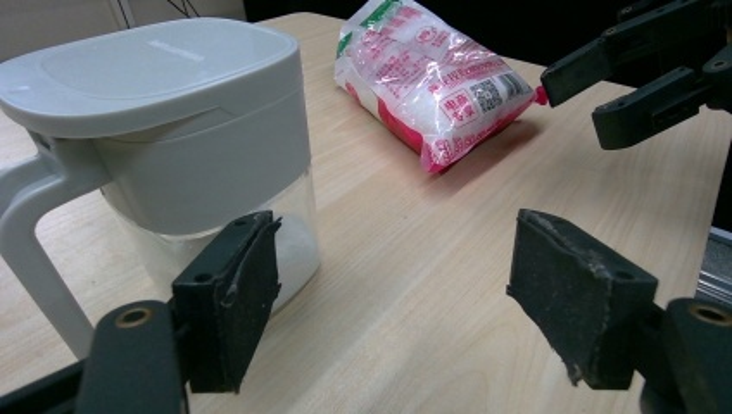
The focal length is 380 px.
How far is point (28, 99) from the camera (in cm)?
9.9
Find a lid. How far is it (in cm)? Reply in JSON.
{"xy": [113, 83], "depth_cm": 10.6}
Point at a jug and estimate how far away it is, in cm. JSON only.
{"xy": [159, 107], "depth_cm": 9.8}
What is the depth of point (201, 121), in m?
0.107
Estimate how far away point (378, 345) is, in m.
0.169
